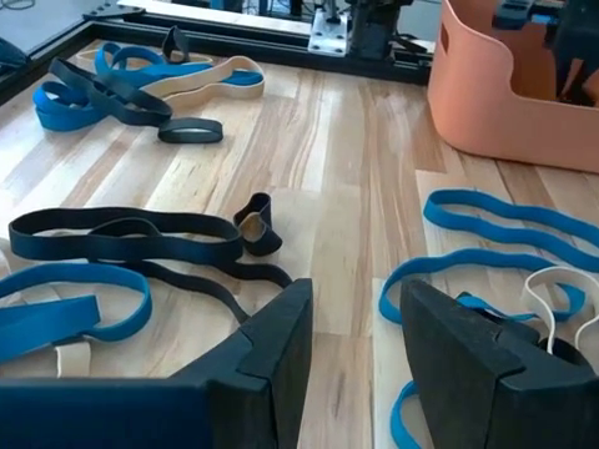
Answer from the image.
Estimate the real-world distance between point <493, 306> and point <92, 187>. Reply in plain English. Going straight from point <493, 306> to point <92, 187> covers 317 mm.
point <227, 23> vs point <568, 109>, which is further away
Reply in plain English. Ranking point <227, 23> and point <568, 109> by depth, the farther comes out as point <227, 23>.
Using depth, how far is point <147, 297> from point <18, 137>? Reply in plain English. The 3D distance between point <147, 297> and point <18, 137> comes to 241 mm.
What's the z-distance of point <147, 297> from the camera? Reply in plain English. Relative to the camera, point <147, 297> sits at a depth of 245 mm.
